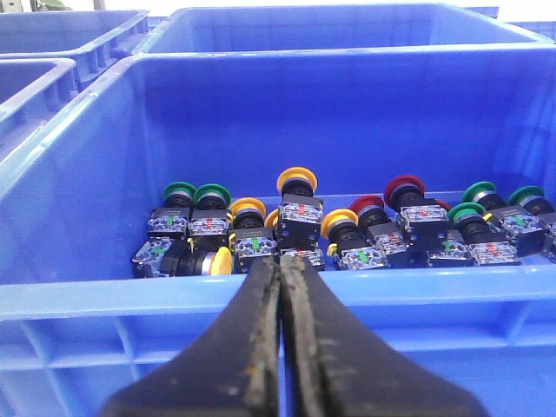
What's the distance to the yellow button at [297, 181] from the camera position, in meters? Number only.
0.396
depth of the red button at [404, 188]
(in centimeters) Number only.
39.3
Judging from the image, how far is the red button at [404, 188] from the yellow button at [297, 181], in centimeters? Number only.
9.8
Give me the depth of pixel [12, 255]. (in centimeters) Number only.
19.9
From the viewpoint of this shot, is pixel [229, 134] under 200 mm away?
no
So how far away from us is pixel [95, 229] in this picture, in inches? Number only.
11.5
